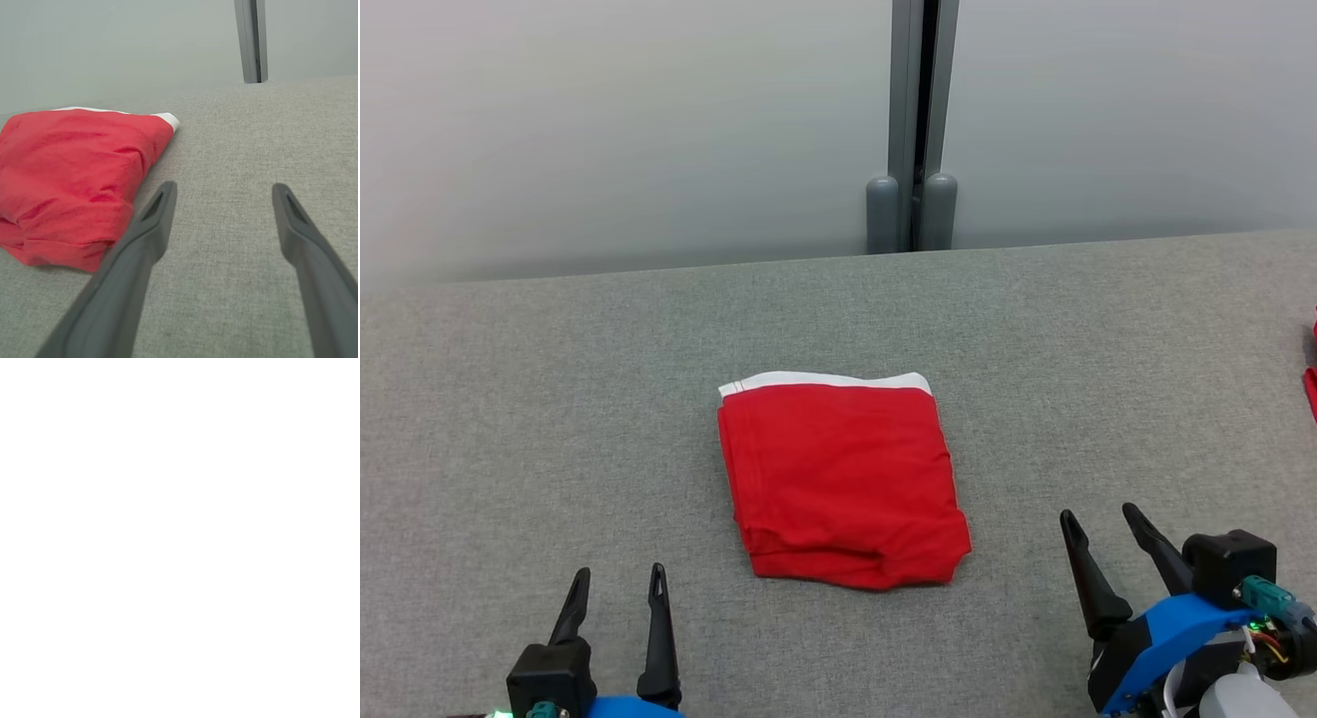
**For this image, determine the depth of the garment at 63,179. I need it in centimeters.**
Approx. 18.5 centimeters.

**How far is point 326,61 from me, looking through this camera? I need it in centimeters.**
Approx. 51.6 centimeters.

**Compute the depth of point 28,195 in camera coordinates. I need it in centimeters.**
Approx. 17.7 centimeters.

